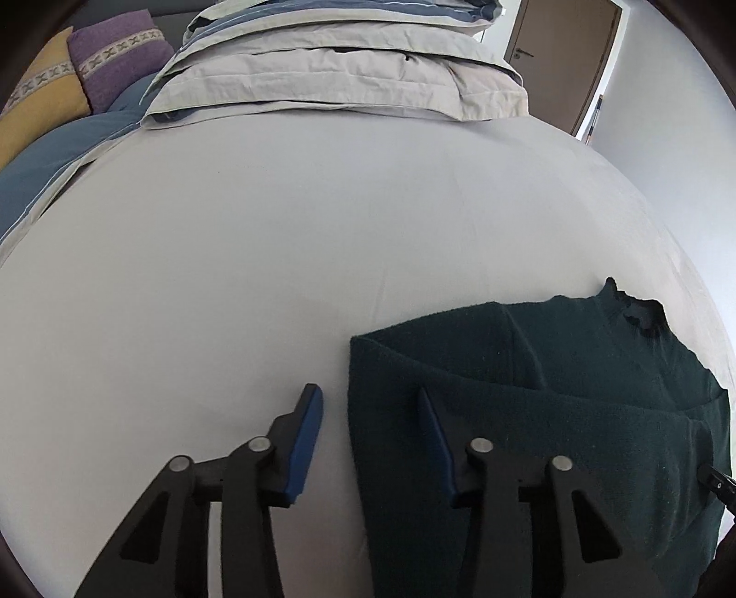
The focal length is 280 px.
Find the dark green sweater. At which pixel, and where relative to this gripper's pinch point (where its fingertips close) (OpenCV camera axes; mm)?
(551, 414), offset (110, 21, 6)

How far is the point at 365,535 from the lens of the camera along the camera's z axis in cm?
10.2

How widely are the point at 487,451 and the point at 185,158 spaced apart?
358 millimetres

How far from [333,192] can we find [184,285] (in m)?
0.131

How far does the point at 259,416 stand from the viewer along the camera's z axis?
11.8 cm

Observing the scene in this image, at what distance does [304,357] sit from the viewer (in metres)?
0.136

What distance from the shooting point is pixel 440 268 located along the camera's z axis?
17.8 centimetres

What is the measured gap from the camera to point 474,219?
0.213 m

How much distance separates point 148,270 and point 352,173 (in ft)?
0.598

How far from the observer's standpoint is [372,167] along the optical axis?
23.4 centimetres

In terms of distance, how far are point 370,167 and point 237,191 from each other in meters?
0.120

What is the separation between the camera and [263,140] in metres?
0.251

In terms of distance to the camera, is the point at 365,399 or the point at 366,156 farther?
the point at 366,156

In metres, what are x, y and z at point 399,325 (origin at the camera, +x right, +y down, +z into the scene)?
(0.017, 0.003, 0.155)

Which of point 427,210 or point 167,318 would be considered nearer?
point 167,318

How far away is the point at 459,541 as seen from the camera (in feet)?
0.317

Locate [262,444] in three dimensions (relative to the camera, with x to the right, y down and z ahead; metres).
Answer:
(-0.032, 0.037, 0.075)

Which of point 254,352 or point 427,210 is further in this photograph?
point 427,210
